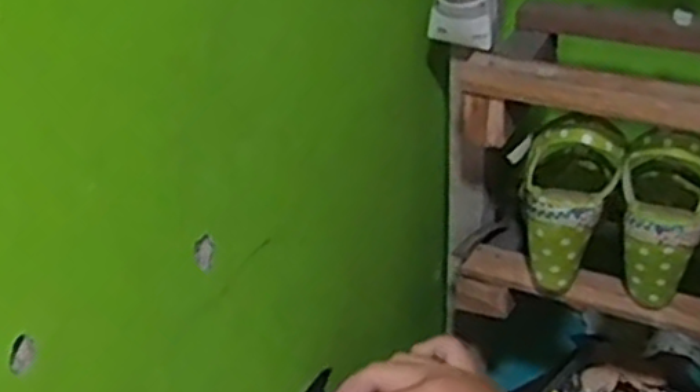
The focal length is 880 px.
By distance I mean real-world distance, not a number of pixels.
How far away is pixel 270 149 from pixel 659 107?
1.006ft

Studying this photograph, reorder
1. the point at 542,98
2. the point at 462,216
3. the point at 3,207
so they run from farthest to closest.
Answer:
1. the point at 462,216
2. the point at 542,98
3. the point at 3,207

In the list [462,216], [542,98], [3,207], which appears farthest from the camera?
[462,216]

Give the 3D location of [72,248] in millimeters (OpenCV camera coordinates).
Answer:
(-145, 27, 462)

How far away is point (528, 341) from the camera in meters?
1.145

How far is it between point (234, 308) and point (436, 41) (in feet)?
1.111

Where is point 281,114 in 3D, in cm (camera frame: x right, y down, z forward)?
(-5.0, -6.0, 64.9)

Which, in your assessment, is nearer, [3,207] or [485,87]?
[3,207]

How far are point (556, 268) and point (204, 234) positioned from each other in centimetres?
34.7

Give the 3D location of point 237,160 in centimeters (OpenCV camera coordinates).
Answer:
(-7.6, -2.5, 59.9)

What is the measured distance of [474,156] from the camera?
0.848m

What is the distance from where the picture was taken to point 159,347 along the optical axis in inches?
21.68

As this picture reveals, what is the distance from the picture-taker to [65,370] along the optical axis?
1.553ft

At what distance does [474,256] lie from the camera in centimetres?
84.5

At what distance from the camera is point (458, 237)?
93.6 centimetres

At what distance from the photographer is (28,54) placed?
0.407 m

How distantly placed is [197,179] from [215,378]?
0.478ft

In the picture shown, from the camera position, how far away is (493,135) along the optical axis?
0.778 meters

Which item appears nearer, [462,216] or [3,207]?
[3,207]

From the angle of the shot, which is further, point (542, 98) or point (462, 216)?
point (462, 216)

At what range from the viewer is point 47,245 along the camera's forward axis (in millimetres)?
444

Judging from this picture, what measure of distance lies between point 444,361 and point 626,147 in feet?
1.092
